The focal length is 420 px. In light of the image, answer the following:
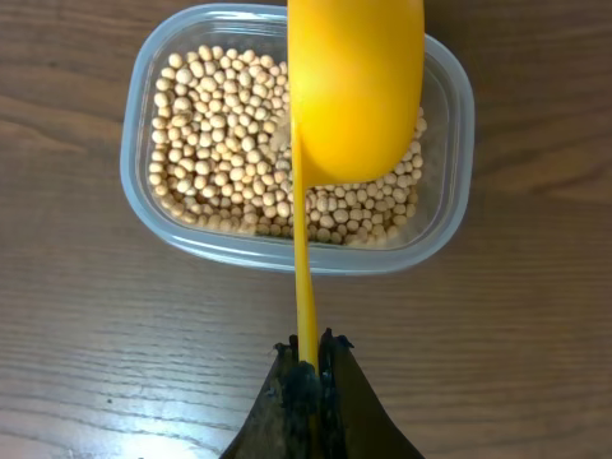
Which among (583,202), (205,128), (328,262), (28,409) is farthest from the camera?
(583,202)

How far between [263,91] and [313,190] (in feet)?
0.188

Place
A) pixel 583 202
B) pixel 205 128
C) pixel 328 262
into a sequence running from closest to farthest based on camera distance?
pixel 328 262
pixel 205 128
pixel 583 202

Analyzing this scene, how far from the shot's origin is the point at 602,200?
10.62 inches

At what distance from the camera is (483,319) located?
259 millimetres

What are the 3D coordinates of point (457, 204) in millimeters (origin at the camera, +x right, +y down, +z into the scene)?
(69, -11, 188)

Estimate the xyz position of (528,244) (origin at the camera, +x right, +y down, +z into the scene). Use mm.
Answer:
(142, 9, 265)

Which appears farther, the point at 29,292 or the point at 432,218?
the point at 29,292

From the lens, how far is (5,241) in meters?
0.248

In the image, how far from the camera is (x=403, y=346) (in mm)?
256

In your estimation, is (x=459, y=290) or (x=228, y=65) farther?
(x=459, y=290)

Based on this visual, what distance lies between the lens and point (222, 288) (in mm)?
252

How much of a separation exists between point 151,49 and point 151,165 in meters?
0.053

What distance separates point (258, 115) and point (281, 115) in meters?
0.012

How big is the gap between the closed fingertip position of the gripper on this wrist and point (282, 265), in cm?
9.4

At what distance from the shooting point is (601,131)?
274 mm

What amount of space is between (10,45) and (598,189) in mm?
389

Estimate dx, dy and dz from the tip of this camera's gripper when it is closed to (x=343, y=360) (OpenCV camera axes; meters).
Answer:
(0.009, -0.010, -0.017)

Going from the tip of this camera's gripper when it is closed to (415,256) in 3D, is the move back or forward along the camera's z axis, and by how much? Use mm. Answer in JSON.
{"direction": "forward", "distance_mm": 93}

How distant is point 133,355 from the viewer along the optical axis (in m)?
0.247

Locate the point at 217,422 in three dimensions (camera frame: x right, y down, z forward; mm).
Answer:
(-53, 116, 247)

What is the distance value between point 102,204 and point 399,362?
0.679 feet

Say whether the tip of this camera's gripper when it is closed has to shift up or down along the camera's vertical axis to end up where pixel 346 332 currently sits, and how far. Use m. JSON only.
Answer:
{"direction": "down", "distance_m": 0.029}

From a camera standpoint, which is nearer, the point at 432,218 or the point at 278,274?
the point at 432,218

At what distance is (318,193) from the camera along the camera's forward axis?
0.214 meters

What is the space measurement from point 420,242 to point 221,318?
0.130 meters

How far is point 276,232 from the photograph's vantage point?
20.5 centimetres
